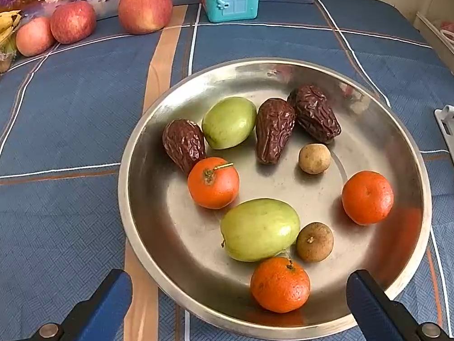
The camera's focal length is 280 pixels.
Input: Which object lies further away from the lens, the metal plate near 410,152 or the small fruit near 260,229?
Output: the metal plate
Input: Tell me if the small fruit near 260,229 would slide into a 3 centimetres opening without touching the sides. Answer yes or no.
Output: no
